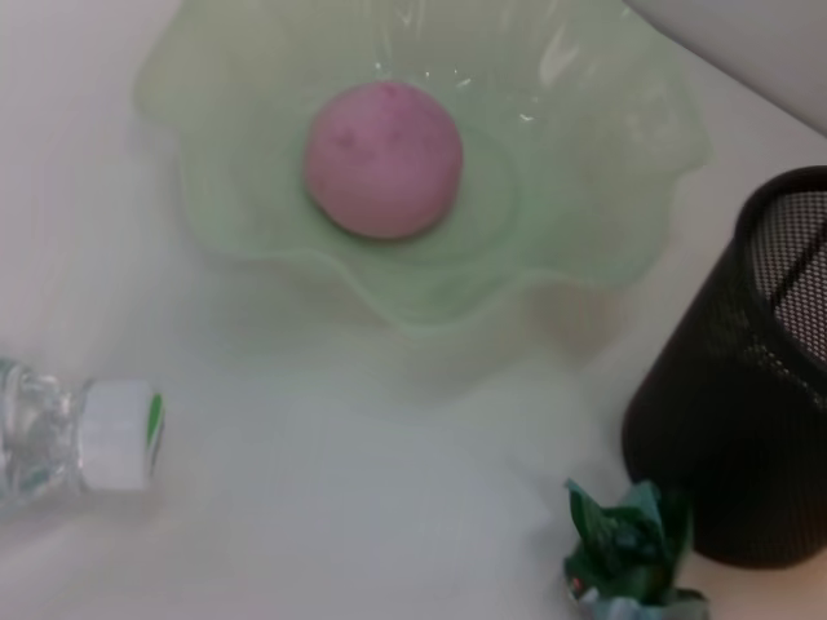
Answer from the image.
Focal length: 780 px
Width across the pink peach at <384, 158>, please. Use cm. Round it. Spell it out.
six centimetres
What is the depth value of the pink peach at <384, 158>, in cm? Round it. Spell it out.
thirty centimetres
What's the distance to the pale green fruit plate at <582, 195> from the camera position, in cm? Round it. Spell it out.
thirty-four centimetres
